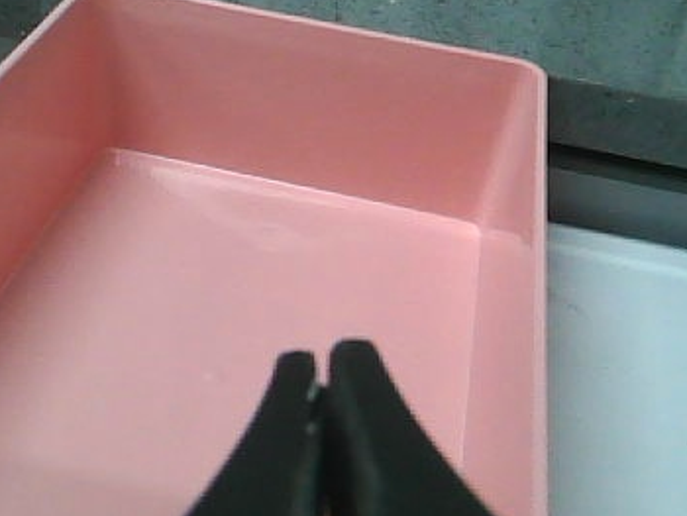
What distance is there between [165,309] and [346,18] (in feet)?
0.603

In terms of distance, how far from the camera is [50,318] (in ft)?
1.438

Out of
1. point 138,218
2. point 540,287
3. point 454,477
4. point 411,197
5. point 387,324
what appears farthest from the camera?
point 411,197

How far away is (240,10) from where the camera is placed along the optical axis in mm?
474

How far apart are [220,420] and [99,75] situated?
20.2 centimetres

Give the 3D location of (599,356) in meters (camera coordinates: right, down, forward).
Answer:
(0.124, 0.047, 0.481)

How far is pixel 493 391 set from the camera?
39.0 centimetres

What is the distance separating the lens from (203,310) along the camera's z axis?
0.456 m

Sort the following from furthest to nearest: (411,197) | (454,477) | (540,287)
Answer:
(411,197) → (540,287) → (454,477)

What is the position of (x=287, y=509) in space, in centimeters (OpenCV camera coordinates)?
(-0.5, 2.0, 8.1)

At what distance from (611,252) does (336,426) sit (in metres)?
0.474

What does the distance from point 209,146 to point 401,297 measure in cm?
13.9

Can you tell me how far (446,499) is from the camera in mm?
83

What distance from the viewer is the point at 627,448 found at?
17.32 inches

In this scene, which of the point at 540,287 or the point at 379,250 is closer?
the point at 540,287

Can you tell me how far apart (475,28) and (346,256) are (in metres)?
0.145

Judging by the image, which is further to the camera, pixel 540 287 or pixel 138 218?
pixel 138 218

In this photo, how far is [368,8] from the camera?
1.715 feet

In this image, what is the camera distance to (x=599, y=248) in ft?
1.785

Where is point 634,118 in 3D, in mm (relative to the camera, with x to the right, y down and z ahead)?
(150, -72, 499)

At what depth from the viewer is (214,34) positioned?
484mm

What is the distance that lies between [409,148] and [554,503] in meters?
0.193

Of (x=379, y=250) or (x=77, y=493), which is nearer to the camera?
(x=77, y=493)
